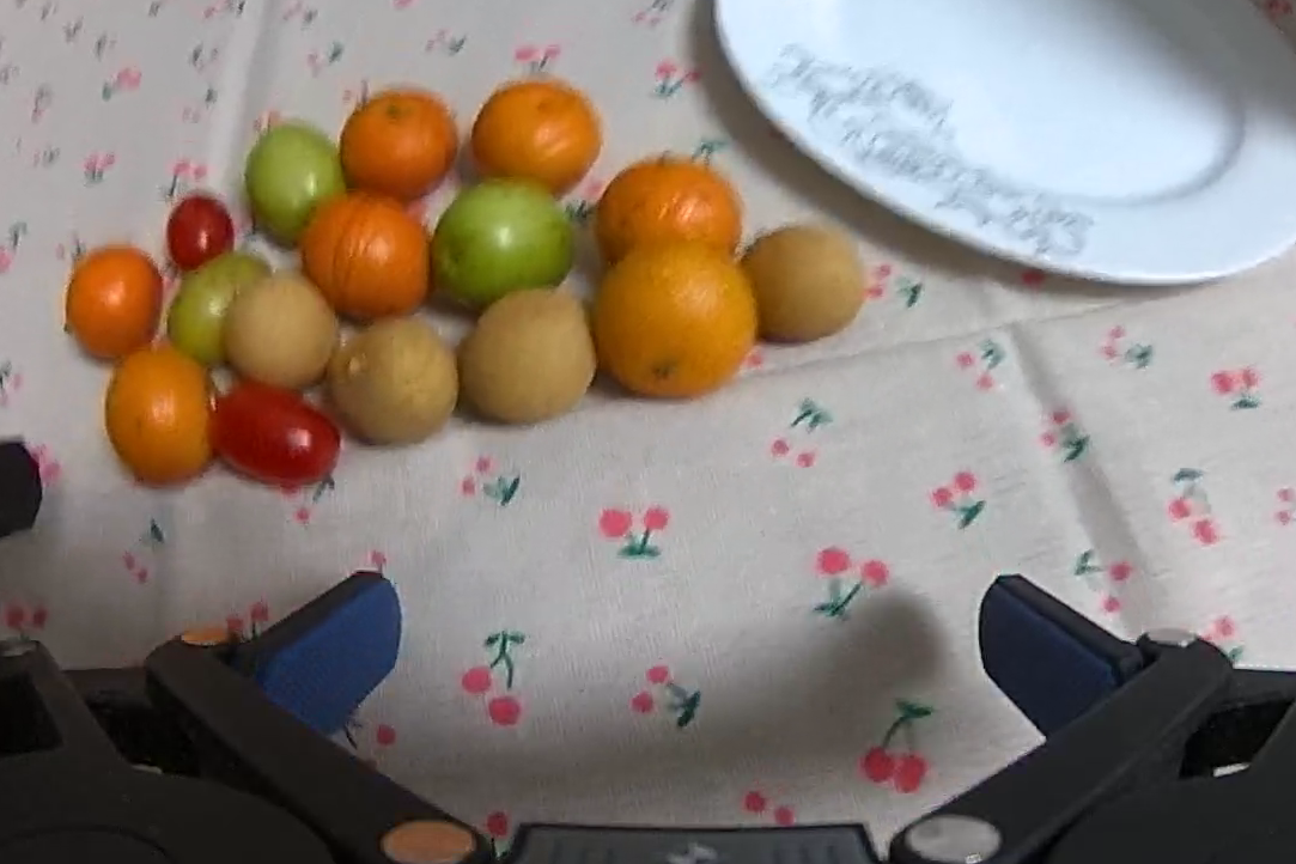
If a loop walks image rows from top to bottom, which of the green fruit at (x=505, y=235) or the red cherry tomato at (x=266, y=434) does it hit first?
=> The green fruit
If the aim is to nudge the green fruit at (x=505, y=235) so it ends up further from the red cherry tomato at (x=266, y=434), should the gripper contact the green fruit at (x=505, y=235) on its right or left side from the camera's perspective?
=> Left
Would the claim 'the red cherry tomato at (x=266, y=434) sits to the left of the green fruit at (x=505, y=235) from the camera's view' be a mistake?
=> No
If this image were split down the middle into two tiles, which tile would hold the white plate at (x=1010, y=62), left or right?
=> Right
